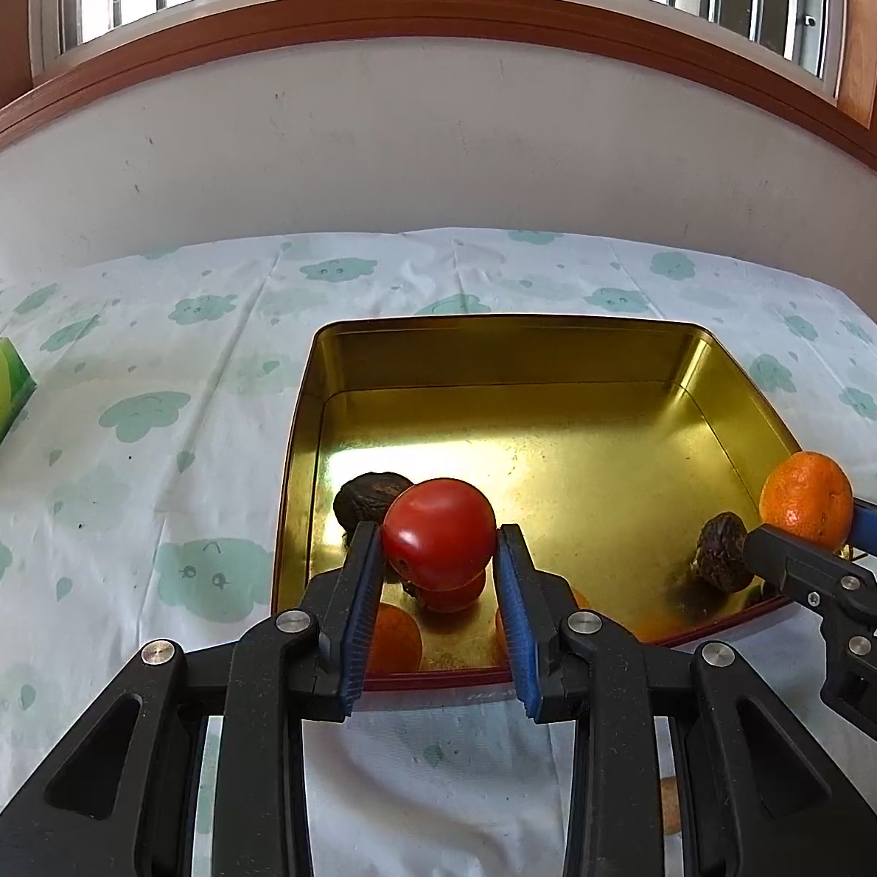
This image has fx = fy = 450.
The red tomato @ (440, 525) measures 2.9 cm across.
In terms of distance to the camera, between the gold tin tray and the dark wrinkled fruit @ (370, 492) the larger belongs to the gold tin tray.
